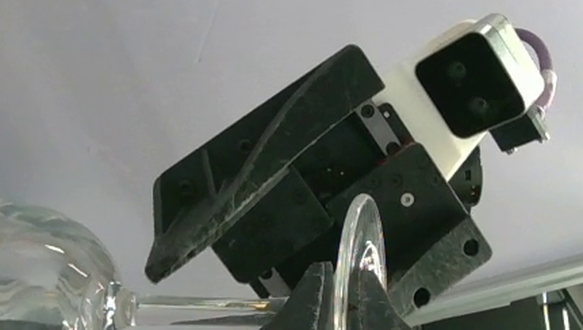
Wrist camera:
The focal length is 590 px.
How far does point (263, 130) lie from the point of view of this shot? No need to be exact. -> It's 25 centimeters away.
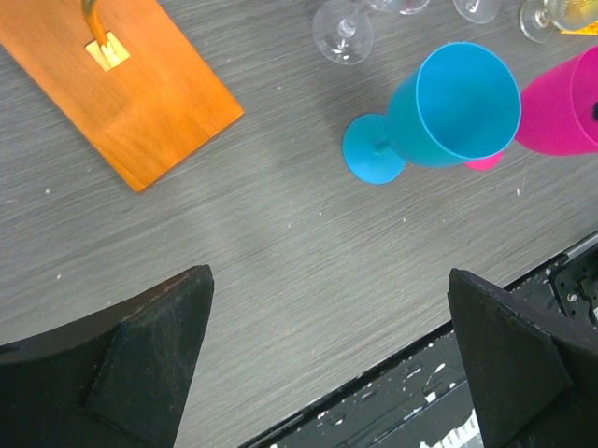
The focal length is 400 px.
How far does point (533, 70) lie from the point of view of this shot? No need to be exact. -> It's 47 centimeters away.
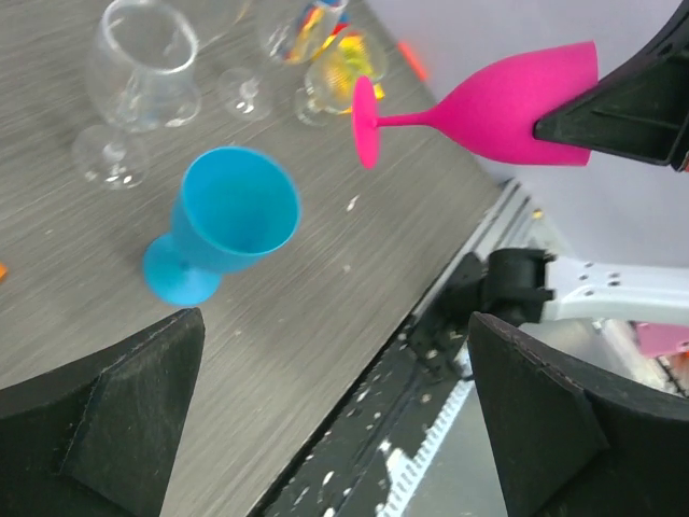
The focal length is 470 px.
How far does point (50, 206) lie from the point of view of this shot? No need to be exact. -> It's 40 centimeters away.
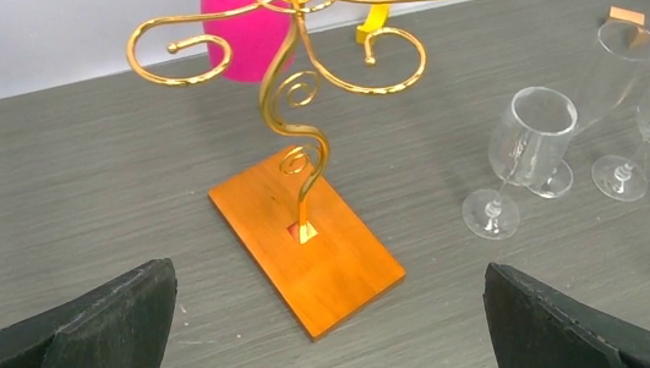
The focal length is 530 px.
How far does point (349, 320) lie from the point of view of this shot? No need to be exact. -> It's 54 centimeters away.
